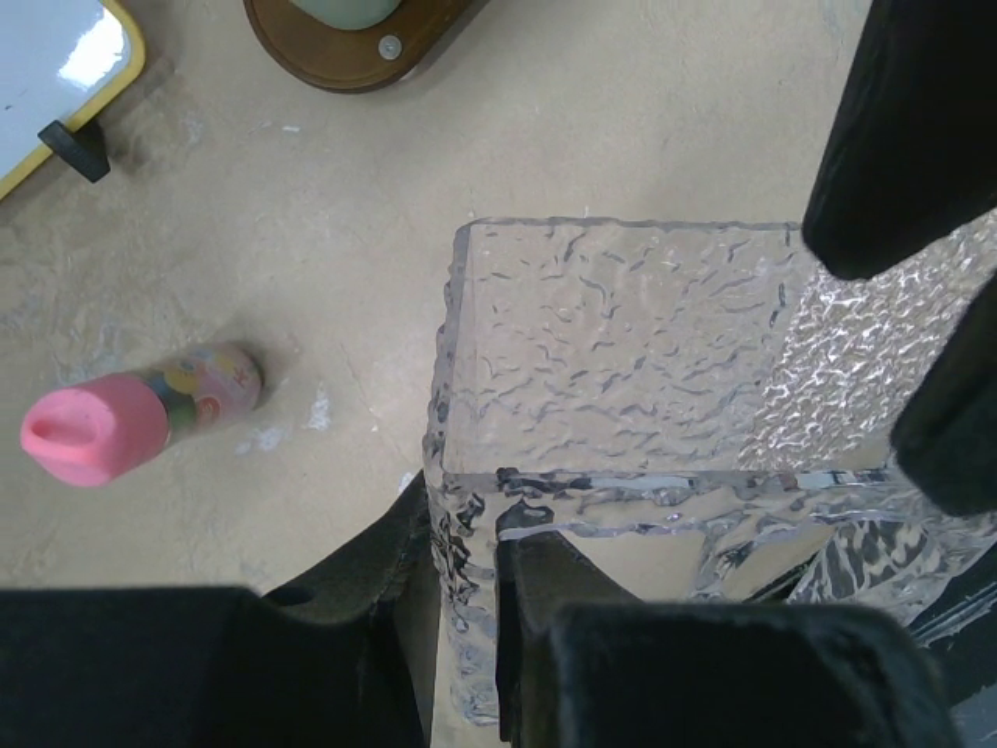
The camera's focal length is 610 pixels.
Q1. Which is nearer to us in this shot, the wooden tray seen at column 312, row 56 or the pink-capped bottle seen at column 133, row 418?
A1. The pink-capped bottle.

